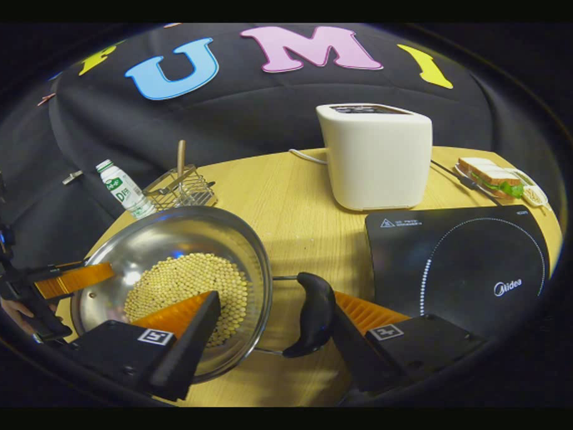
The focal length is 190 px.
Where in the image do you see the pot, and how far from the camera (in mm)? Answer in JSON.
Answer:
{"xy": [163, 240], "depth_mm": 208}

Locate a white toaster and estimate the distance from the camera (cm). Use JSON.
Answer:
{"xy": [376, 155], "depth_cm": 18.5}

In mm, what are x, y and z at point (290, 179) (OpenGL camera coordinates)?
(8, 78, -369)

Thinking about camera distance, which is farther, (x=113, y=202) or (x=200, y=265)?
(x=113, y=202)

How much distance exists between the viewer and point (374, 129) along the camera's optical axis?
0.160 meters

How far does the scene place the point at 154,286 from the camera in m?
0.171

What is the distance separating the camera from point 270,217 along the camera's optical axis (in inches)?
11.47

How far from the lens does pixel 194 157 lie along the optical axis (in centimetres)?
64.7

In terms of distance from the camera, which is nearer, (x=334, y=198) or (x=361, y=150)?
(x=361, y=150)

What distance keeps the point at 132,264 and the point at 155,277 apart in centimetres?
5.1

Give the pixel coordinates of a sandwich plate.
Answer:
(496, 179)

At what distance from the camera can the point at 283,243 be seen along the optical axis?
0.799 ft

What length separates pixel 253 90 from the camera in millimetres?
445

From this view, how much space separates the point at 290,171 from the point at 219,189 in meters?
0.164

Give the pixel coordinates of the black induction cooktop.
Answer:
(458, 265)

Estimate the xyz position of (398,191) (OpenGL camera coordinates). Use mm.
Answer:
(151, 39, -216)

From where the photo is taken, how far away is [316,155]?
44.5 centimetres

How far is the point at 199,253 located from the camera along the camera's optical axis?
20.4cm

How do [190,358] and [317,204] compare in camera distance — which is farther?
[317,204]

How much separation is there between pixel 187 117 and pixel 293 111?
39.3 centimetres

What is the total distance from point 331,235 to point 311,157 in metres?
0.255
